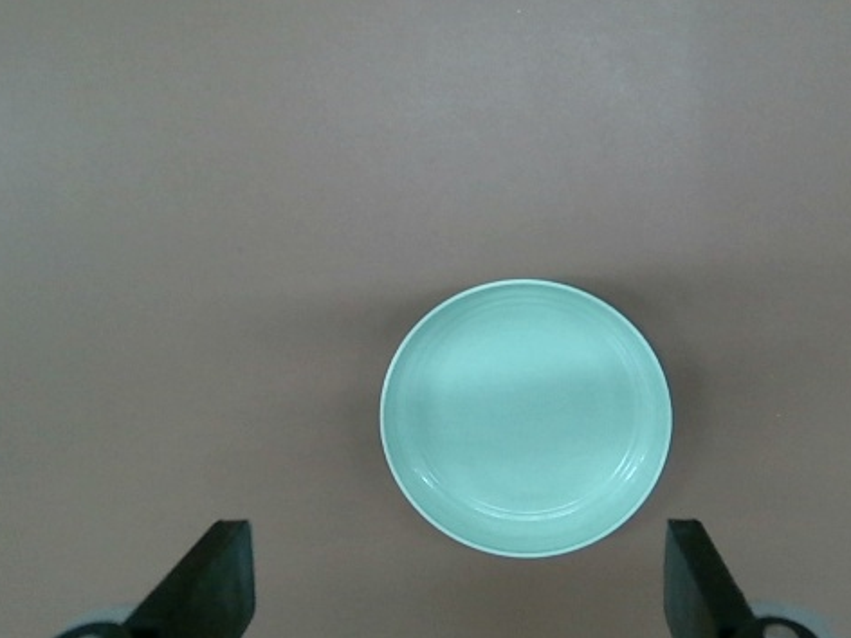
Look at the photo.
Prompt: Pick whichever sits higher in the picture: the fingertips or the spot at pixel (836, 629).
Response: the fingertips

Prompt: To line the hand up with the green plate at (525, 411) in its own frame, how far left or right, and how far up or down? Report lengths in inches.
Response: 1.0 inches to the right / 2.6 inches down

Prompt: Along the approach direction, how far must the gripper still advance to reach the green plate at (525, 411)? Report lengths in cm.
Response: approximately 32.4 centimeters

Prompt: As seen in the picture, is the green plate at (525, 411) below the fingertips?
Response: no

